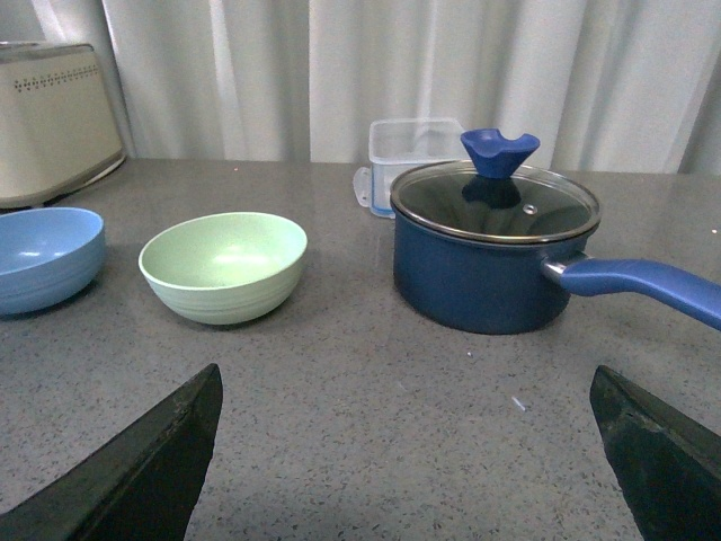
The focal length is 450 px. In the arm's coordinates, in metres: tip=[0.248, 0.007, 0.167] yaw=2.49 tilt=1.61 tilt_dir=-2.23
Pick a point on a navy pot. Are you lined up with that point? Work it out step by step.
Navy pot: pixel (490, 265)
Where the gripper would land if lowered straight down: below the image
Error right in the image ≈ 0.080 m
Error up in the image ≈ 0.203 m
Image right, in the arm's axes = (cos(yaw), sin(yaw)) = (cos(2.49), sin(2.49)) = (-0.795, 0.606)
Image up, in the arm's axes = (-sin(yaw), cos(yaw)) = (-0.606, -0.795)
Move = error right × image right + error up × image up = 0.080 × (-0.795, 0.606) + 0.203 × (-0.606, -0.795) = (-0.187, -0.113) m
New position = tip + move = (0.248, 0.007) + (-0.187, -0.113) = (0.061, -0.106) m
Distance to move = √((-0.187)² + (-0.113)²) = 0.218 m
Lined up (within 0.02 m)? 0.218 ≥ 0.02, so no
